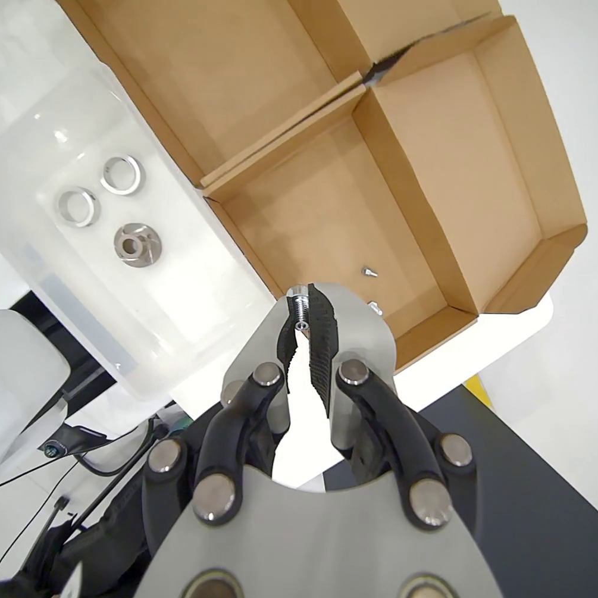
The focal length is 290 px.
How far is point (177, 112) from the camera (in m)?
0.332
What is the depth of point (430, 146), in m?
0.333
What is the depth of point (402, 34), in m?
0.300
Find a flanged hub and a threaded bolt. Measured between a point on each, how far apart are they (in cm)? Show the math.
Flanged hub: pixel (135, 243), depth ≈ 35.3 cm
Threaded bolt: pixel (297, 303), depth ≈ 12.7 cm
Gap in the image plane ≈ 23.9 cm
Depth gap = 35.3 - 12.7 = 22.6 cm
Distance = sqrt(gap in the image plane^2 + depth gap^2) = sqrt(23.9^2 + 22.6^2) = 32.9 cm
